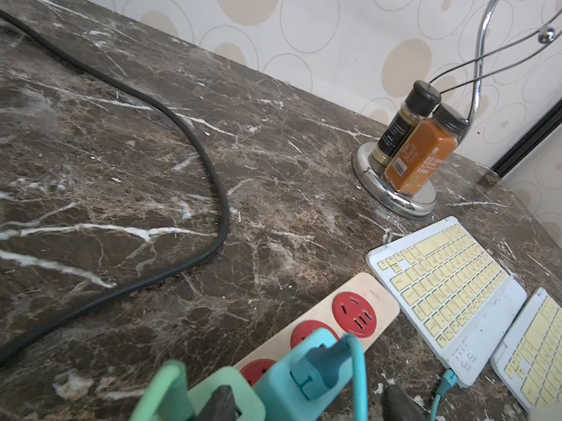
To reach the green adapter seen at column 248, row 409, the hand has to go left.
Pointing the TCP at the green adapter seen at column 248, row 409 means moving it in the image down.
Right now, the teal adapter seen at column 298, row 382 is 3 centimeters from the gripper tips.
